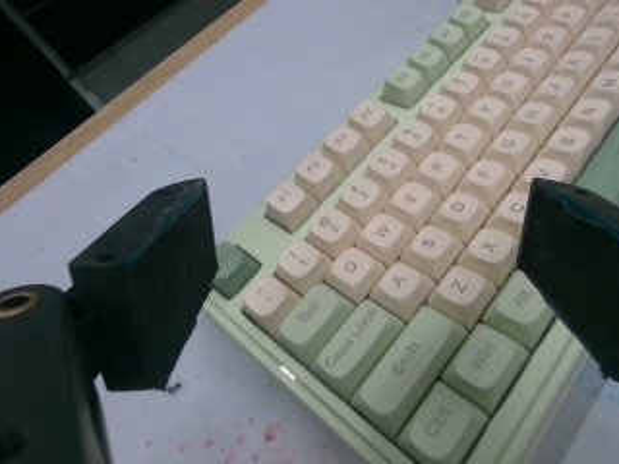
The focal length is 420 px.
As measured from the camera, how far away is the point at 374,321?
14.1cm

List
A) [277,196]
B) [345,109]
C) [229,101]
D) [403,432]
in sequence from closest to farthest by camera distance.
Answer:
[403,432], [277,196], [345,109], [229,101]

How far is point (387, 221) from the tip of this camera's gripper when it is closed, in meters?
0.058

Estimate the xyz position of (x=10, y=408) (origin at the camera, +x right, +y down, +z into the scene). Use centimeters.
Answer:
(-3.6, 2.1, 5.3)

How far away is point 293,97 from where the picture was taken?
30.4 cm

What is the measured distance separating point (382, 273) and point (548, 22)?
0.518ft

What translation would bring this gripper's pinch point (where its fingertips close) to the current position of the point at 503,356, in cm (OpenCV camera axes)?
(4.3, 4.2, 1.3)

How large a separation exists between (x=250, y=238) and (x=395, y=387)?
0.093 metres

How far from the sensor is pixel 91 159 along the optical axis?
0.357 metres

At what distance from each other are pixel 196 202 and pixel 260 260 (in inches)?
3.34

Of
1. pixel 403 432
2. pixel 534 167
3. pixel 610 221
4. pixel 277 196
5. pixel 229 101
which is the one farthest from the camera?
pixel 229 101

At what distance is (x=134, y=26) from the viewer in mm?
1531

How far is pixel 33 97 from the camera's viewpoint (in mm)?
1445

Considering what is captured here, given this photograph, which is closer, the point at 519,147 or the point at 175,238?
the point at 175,238

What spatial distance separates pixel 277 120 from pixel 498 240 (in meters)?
0.193

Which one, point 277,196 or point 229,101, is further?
point 229,101

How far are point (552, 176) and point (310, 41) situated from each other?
0.255m

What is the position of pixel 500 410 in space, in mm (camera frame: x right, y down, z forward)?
(56, 52, 118)

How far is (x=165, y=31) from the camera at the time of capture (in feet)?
5.258

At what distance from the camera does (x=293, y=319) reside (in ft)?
0.496

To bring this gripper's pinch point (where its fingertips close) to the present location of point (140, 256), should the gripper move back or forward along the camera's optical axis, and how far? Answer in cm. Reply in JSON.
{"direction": "back", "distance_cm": 3.2}

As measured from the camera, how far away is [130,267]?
0.072m

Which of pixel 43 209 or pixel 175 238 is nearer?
pixel 175 238

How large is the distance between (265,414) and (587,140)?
164mm

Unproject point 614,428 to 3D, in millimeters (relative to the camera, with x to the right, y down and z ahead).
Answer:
(94, 61, 121)

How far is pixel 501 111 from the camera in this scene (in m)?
0.176

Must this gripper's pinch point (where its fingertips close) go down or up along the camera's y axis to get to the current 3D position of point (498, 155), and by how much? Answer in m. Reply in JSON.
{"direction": "up", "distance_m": 0.027}
